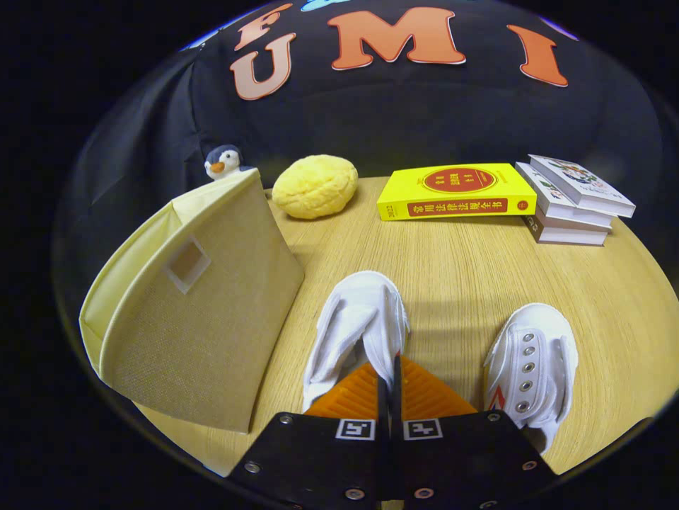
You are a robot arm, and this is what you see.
the thick yellow book at pixel (456, 190) range from camera ... 328 millimetres.
range to point (240, 163) ... 525 millimetres.
distance from camera to the beige fabric storage box at pixel (213, 333) ... 159 millimetres.
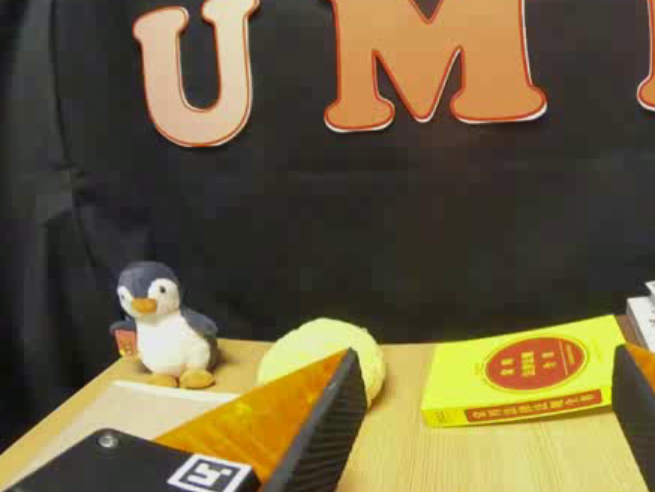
point (86, 302) range from camera ... 1076 millimetres.
range to the yellow book at pixel (526, 369) ... 538 millimetres.
distance from camera to the plush penguin at pixel (165, 324) ... 719 millimetres.
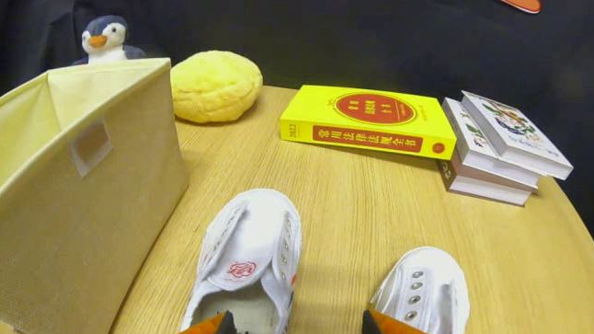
the yellow round cushion at pixel (214, 86) range from camera ... 432 millimetres.
range to the beige fabric storage box at pixel (50, 213) ... 128 millimetres.
distance from camera to the penguin plush at pixel (106, 40) ... 452 millimetres.
